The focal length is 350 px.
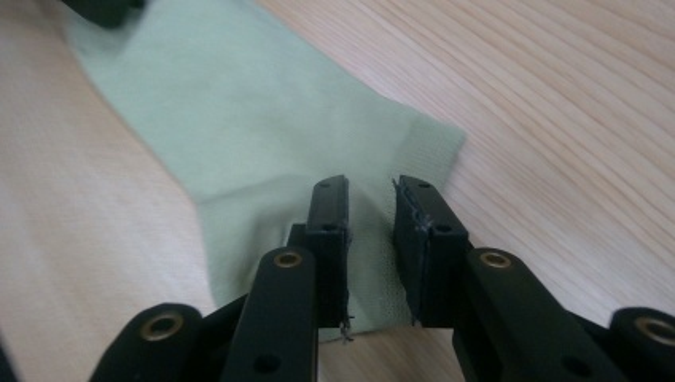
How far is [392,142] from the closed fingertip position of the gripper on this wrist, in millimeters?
26

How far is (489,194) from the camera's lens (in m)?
0.119

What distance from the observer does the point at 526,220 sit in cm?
11.5

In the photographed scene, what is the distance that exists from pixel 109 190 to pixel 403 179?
0.108 m

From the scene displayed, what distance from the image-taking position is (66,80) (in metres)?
0.147

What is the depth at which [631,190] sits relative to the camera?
11.6 centimetres

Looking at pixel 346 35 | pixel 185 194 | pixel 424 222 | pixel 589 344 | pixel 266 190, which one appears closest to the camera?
pixel 589 344

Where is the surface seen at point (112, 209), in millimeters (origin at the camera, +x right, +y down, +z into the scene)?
(-82, 7, 126)

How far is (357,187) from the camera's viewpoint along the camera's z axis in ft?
0.345

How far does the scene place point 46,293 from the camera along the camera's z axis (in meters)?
0.117

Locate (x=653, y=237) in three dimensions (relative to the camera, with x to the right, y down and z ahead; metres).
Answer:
(0.102, 0.015, 0.111)

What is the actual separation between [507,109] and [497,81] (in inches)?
0.49

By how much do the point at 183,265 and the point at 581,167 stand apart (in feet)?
0.464

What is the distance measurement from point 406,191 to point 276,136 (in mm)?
61

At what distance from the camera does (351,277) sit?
0.309ft

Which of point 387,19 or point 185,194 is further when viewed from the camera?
point 387,19

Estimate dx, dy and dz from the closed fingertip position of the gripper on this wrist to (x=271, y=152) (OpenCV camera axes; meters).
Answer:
(-0.032, -0.020, 0.009)

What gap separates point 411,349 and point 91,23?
18.8cm

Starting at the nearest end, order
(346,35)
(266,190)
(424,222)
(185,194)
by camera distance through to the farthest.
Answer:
(424,222) → (266,190) → (185,194) → (346,35)

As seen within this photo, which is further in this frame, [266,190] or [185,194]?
[185,194]

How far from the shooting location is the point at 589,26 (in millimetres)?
140

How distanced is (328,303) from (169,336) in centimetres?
3.1

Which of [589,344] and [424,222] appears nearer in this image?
[589,344]

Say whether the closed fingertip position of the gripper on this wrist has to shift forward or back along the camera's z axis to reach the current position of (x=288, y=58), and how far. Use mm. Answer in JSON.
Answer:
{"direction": "forward", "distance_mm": 29}

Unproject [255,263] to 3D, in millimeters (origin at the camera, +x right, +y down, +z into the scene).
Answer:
(-23, 21, 98)

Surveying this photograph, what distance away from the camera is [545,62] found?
13.5 centimetres

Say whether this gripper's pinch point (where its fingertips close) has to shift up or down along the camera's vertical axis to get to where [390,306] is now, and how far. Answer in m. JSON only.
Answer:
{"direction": "down", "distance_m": 0.024}
